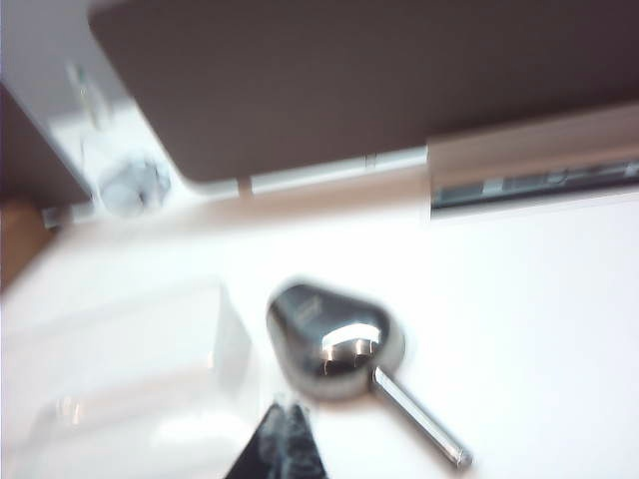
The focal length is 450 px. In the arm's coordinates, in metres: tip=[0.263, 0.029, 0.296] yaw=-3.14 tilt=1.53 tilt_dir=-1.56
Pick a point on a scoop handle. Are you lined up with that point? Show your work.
Scoop handle: pixel (417, 414)
Spot straight below the gripper: below the image
Gap right in the image ≈ -0.008 m
Gap up in the image ≈ 0.167 m
Image right, in the arm's axes = (cos(yaw), sin(yaw)) = (cos(-3.14), sin(-3.14)) = (-1.000, -0.002)
Image up, in the arm's axes = (-sin(yaw), cos(yaw)) = (0.002, -1.000)
Move = gap right * image right + gap up * image up = -0.008 * (-1.000, -0.002) + 0.167 * (0.002, -1.000) = (0.008, -0.167) m
New position = tip + move = (0.263, 0.029) + (0.008, -0.167) = (0.271, -0.138) m
Distance to move = sqrt(0.008^2 + (-0.167)^2) = 0.167 m
Lined up (within 0.02 m)? 0.167 >= 0.02, so no
